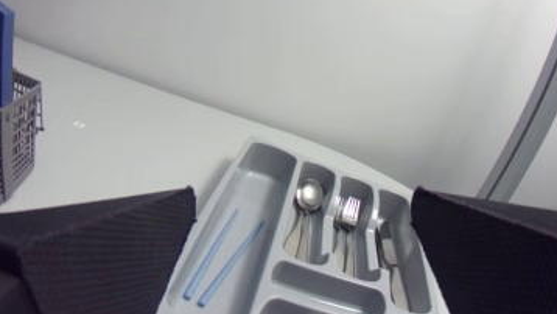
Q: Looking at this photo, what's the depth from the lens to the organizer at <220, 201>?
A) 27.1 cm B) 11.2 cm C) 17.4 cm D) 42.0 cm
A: D
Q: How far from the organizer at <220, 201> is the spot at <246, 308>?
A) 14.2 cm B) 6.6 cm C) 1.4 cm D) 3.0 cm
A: A
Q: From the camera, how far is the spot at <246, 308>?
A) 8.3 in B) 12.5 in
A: B
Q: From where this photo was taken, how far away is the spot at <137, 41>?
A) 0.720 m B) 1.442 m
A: A
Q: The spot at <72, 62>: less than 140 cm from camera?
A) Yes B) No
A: A
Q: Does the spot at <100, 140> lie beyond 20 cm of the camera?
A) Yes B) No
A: A
